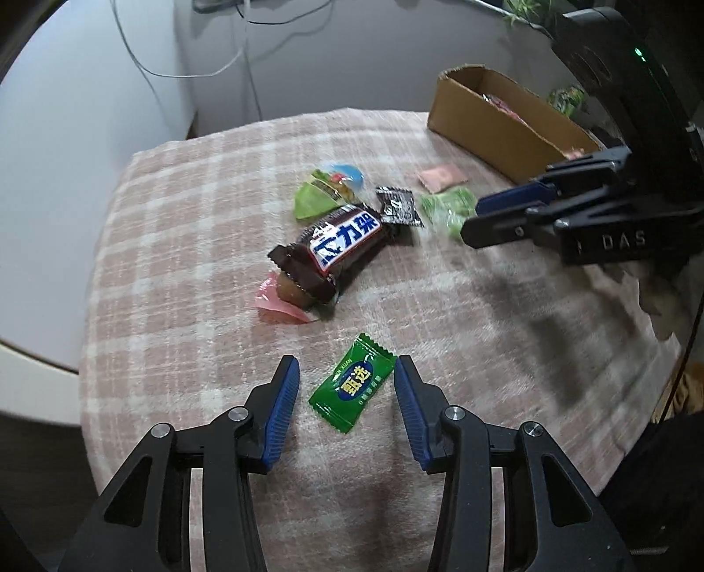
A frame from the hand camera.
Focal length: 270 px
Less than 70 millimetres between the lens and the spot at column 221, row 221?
no
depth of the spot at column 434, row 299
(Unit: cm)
15.5 centimetres
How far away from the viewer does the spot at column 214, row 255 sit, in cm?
15.6 centimetres
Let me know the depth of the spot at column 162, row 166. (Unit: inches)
7.4 inches
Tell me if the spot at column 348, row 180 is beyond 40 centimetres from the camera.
no
